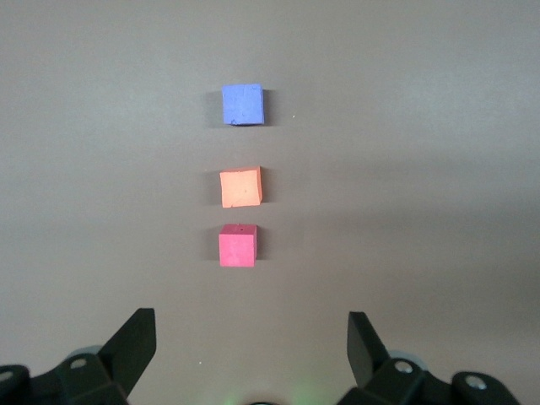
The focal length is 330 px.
To pick up the pinkish-red cube seen at x=238, y=247, how wide is it across?
65 mm

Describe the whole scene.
A plain grey surface holds a blue block, an orange block and a pink block, lined up from top to bottom with soft shadows on both sides. Two black gripper fingers reach in from the lower left and lower right corners. The gripper is not holding anything.

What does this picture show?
Three small blocks, one blue, one orange and one pink, sit in a line on a plain grey surface, with black gripper fingers at the bottom of the view.

Let me check the distance from the orange block seen at x=240, y=187 to the purple-blue cube seen at x=243, y=105.
131 mm

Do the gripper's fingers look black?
Yes, the gripper's fingers look black.

